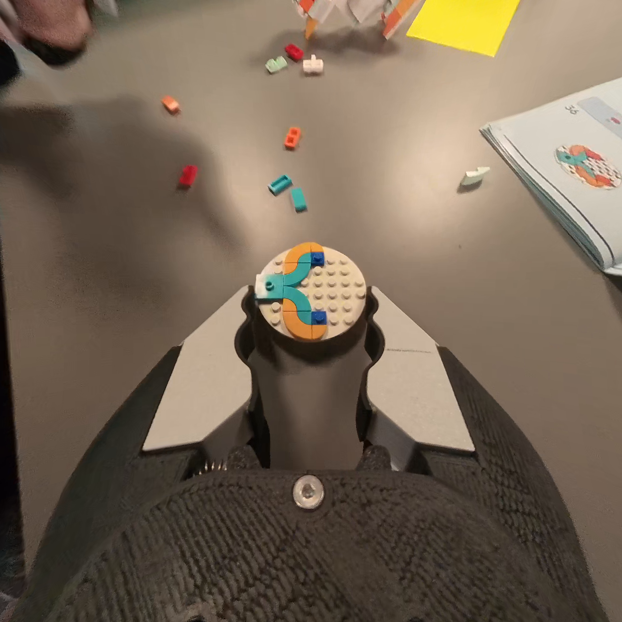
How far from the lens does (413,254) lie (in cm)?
16.5

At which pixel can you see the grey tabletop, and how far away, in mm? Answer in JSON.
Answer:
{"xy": [404, 208], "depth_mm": 176}

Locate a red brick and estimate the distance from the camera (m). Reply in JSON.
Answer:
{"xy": [188, 175], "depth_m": 0.188}

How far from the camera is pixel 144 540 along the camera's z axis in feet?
0.145

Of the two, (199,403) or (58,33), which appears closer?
(199,403)

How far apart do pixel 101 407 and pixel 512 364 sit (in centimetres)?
22.6

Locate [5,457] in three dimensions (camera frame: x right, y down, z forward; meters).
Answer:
(-0.232, 0.112, 0.199)

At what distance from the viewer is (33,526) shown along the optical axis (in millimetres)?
128

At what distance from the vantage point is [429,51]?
0.225 meters

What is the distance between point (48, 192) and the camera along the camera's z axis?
0.195 m

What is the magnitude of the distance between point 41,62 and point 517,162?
1.379 feet

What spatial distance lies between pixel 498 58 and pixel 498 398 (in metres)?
0.276

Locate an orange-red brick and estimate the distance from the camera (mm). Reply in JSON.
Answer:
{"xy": [292, 137], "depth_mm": 195}

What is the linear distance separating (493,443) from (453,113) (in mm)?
239

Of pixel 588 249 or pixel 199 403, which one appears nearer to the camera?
pixel 199 403

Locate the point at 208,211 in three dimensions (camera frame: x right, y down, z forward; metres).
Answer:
(-0.072, -0.070, 0.183)

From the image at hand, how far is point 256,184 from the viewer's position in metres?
0.189

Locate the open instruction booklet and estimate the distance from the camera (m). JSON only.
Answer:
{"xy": [565, 188], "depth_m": 0.168}

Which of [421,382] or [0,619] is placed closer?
[421,382]

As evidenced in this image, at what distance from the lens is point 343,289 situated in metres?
0.151

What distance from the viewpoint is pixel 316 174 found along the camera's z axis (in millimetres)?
189
